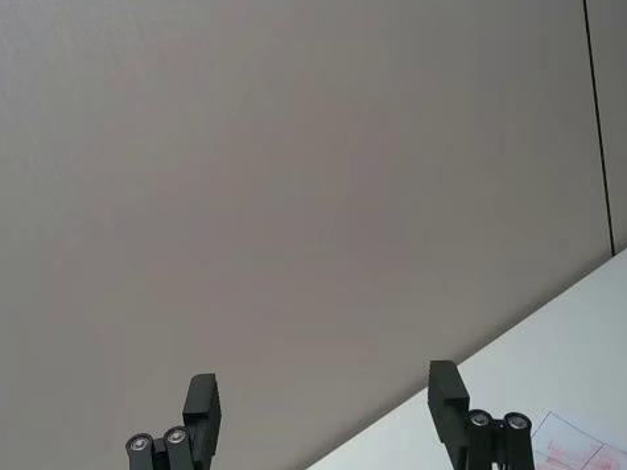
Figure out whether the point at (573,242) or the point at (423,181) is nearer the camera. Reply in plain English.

The point at (423,181) sits closer.

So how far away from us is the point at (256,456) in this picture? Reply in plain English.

15.6 inches from the camera.

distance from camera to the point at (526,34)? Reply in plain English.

18.2 inches or so.

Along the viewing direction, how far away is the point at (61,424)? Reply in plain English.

12.6 inches from the camera.

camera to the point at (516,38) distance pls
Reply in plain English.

Maybe 18.0 inches.

